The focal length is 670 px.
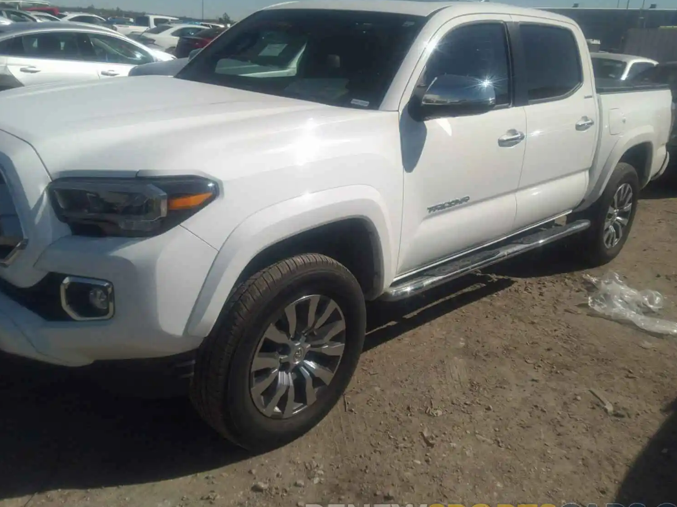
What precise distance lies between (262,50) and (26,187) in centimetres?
207

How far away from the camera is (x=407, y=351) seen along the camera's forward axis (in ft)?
13.3

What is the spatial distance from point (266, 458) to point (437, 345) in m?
1.51

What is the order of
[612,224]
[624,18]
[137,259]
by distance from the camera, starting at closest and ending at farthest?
1. [137,259]
2. [612,224]
3. [624,18]

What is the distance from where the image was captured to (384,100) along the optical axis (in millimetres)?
3230

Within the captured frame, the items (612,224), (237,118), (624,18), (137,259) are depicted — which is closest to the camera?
(137,259)

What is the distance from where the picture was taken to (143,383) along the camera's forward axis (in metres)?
2.51

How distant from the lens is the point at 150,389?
2.53m

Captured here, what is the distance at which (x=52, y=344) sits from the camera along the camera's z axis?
240 centimetres

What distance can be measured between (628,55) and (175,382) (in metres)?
11.2

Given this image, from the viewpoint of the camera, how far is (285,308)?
2802mm

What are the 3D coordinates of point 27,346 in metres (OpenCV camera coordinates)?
(-1.14, 0.34, 2.42)

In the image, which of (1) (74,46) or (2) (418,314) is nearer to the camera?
(2) (418,314)

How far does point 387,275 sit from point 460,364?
97 centimetres

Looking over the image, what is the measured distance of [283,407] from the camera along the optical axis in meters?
2.99

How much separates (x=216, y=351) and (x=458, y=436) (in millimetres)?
1357

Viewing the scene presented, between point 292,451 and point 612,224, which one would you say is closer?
point 292,451

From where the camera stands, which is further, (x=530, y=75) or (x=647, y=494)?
(x=530, y=75)

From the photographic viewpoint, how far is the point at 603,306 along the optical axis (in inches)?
194

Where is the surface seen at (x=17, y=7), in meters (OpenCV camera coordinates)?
(-14.13, -10.82, 28.45)

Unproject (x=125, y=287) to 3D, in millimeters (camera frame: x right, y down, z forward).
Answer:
(-741, 119, 2307)

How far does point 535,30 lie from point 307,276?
2.66 meters

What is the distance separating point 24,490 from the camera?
8.79 feet
